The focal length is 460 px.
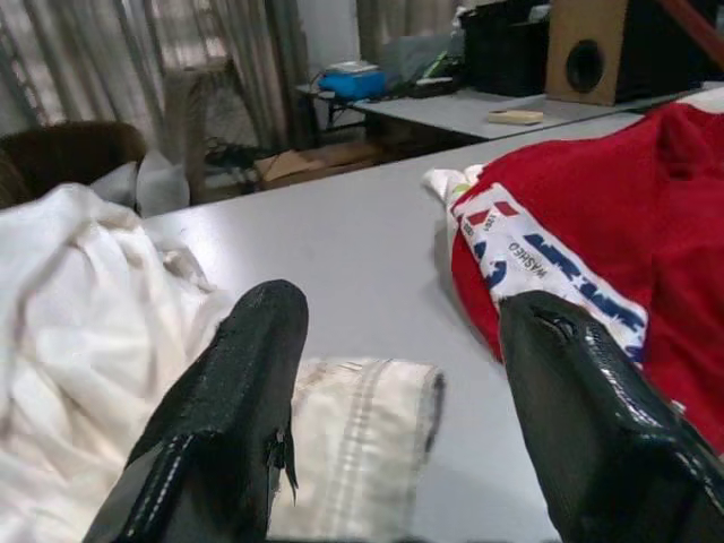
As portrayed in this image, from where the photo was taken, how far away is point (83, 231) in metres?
0.299

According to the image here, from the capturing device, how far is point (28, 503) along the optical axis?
0.167 meters

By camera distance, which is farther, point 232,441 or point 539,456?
point 539,456

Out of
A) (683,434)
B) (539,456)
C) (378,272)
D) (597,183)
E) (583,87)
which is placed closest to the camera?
(683,434)

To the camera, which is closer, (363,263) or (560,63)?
(363,263)

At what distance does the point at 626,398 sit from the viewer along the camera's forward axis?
0.062m

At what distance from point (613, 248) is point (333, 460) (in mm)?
248

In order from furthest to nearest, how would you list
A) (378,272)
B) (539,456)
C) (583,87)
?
(583,87) > (378,272) > (539,456)

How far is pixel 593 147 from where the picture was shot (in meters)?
0.376

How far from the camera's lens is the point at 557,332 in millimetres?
78

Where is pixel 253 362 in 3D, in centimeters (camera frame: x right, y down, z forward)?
(-1.7, 1.3, 7.0)

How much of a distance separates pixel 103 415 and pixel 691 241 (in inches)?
13.78

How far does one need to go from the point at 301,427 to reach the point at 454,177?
52.6 cm

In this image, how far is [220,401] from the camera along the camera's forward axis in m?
0.063

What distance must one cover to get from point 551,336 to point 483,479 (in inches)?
8.11

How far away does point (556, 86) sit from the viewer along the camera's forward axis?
116.9 cm

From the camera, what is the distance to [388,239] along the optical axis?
55.3 centimetres

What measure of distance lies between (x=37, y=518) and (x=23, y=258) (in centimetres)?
15.7

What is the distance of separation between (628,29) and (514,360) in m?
1.122

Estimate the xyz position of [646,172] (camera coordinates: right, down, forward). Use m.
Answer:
(0.203, -0.075, 0.335)

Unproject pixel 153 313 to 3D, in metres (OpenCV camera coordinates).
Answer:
(-0.127, 0.023, 0.276)

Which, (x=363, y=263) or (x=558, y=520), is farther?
(x=363, y=263)

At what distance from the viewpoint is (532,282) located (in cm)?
34.9
